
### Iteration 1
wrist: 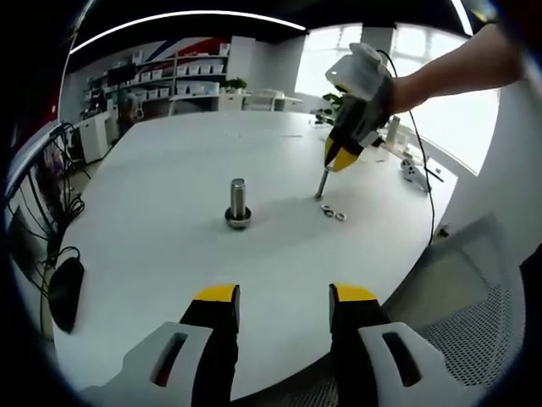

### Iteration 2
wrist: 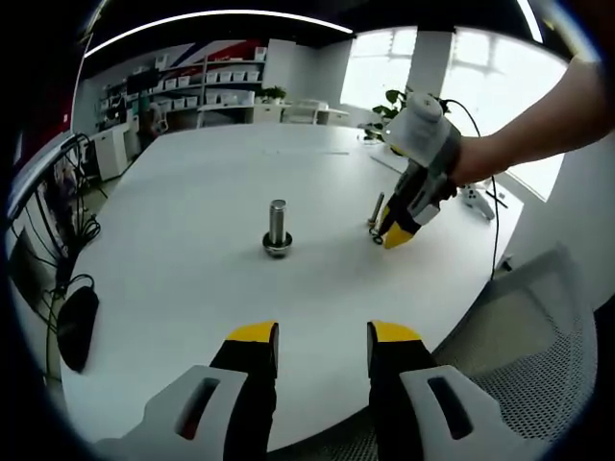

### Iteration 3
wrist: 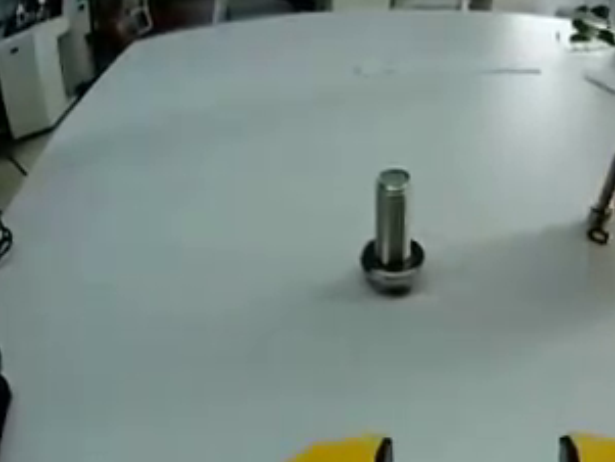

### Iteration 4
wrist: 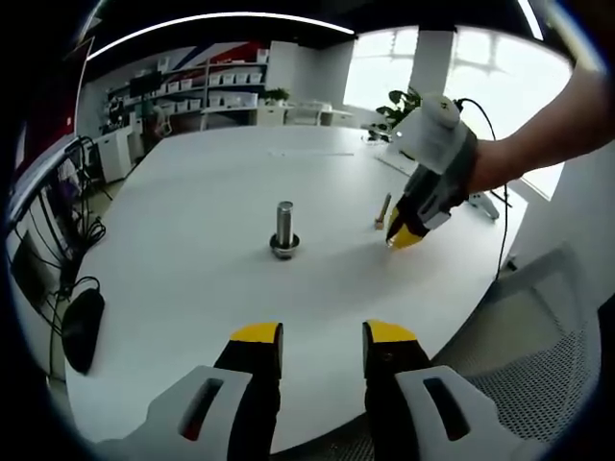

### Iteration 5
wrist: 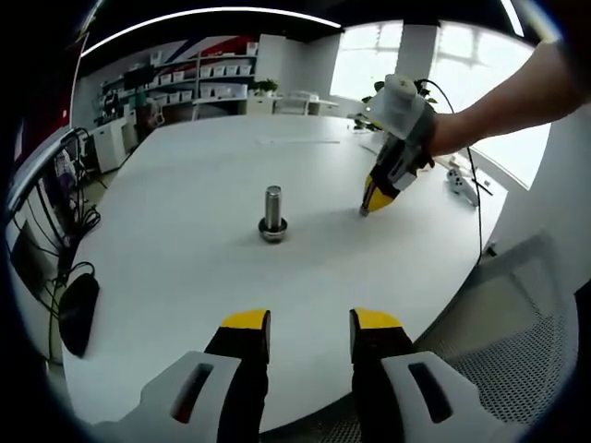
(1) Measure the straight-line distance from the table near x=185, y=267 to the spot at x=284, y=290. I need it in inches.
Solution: Approx. 4.8 in.
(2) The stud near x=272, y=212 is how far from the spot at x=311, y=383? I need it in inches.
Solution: Approx. 7.2 in.
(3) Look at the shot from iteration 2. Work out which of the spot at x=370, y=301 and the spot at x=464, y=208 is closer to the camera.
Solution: The spot at x=370, y=301.
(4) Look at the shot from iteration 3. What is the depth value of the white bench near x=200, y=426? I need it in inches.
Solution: Approx. 7.6 in.
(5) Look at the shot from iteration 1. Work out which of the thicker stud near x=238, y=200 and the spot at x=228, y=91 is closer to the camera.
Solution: The thicker stud near x=238, y=200.
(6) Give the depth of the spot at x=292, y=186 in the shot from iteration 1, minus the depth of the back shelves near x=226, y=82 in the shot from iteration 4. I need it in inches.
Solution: -133.5 in.
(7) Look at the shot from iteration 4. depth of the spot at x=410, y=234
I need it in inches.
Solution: Approx. 9.5 in.
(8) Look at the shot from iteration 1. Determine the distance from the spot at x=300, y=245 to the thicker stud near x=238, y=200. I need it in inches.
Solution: Approx. 4.0 in.
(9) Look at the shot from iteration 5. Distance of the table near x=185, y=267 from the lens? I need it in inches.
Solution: Approx. 7.7 in.
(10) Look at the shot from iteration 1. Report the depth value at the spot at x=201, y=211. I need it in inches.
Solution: Approx. 10.2 in.
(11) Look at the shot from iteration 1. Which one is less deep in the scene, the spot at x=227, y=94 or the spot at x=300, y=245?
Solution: The spot at x=300, y=245.
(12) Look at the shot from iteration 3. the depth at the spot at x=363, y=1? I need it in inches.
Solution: Approx. 115.0 in.
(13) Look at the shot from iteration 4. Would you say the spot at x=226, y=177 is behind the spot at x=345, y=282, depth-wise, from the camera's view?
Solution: Yes.
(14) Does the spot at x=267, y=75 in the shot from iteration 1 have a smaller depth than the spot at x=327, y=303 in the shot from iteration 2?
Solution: No.
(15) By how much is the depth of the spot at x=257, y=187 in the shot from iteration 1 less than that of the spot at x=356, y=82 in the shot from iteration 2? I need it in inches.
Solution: 138.0 in.
